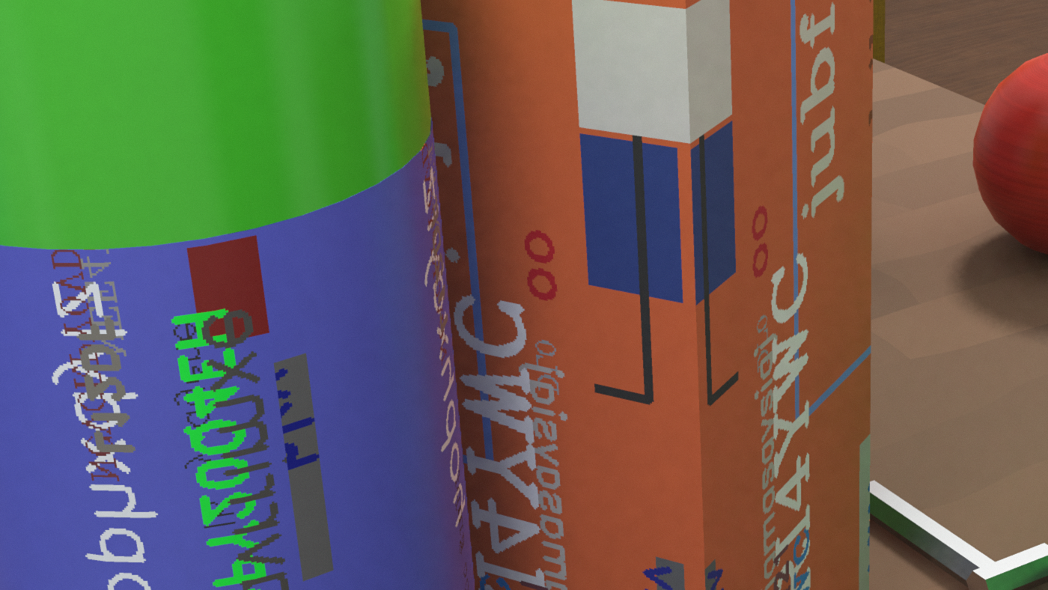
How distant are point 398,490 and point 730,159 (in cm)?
7.3

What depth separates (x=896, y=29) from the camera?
3231mm

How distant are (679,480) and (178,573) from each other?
3.44 inches

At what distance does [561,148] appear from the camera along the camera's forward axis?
0.304m

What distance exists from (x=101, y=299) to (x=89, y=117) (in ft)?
0.080

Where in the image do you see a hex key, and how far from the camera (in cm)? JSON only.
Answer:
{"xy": [955, 549], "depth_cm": 43.3}

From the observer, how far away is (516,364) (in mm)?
326

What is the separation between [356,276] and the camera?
26.4cm

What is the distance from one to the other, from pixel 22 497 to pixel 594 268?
0.311 feet

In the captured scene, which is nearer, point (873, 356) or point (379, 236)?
point (379, 236)

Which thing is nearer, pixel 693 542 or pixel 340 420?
pixel 340 420

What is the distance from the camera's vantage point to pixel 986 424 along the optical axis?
498mm

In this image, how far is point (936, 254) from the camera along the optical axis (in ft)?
1.954

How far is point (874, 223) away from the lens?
62.0 centimetres

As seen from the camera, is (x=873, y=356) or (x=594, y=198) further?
(x=873, y=356)

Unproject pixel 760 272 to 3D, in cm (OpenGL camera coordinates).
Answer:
(3.8, 0.4, -32.0)

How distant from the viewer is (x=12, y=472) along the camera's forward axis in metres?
0.269

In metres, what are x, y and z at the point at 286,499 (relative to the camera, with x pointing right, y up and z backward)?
(-0.032, -0.028, -0.268)
